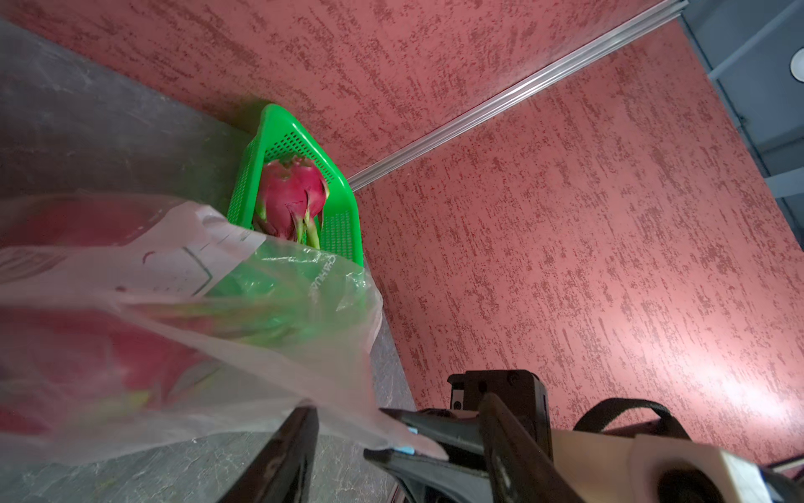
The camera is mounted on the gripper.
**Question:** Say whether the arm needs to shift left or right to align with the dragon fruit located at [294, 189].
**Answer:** Left.

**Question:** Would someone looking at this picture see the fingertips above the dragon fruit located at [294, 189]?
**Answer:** No.

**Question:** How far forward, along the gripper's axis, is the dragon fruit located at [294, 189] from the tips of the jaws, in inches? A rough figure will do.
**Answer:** Close to 15 inches.

